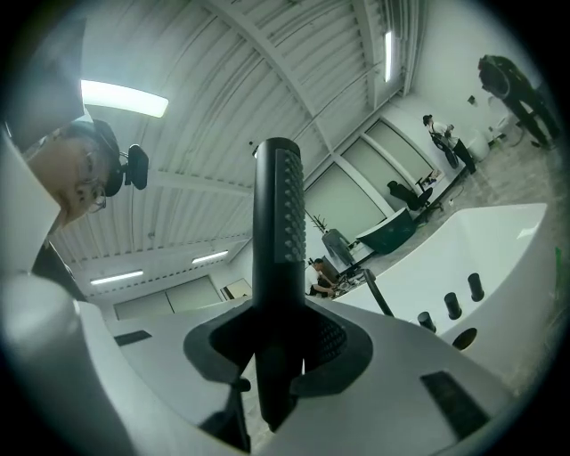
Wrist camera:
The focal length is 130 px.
I want to know how far pixel (x=237, y=226) is from the camera.
Approximately 3.69m.
What distance separates pixel (x=275, y=271) from the camera?
Approximately 0.07m.
Which is the more faraway one, pixel (x=167, y=281) or pixel (x=188, y=237)?
Pixel (x=167, y=281).
For this image, determine the depth of pixel (x=340, y=201).
Approximately 3.28m.
how far between pixel (x=340, y=201) and pixel (x=237, y=226)
Approximately 2.88m.
Which lies at the greater depth: pixel (x=170, y=204) or pixel (x=237, y=175)?
Pixel (x=237, y=175).
